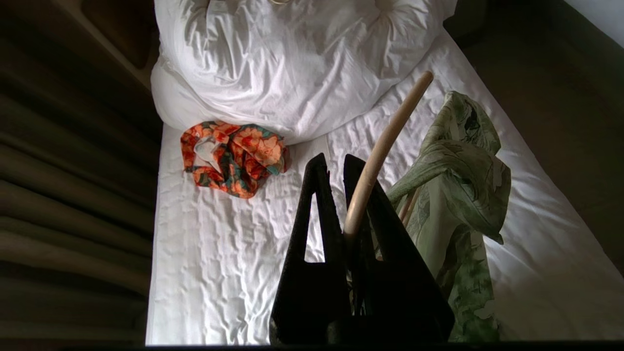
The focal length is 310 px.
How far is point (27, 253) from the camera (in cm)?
124.9
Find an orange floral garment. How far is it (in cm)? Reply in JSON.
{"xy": [250, 150], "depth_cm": 97.2}
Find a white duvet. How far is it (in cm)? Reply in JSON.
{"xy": [222, 235], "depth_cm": 98.6}
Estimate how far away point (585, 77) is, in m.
1.375
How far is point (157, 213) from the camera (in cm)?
116.7
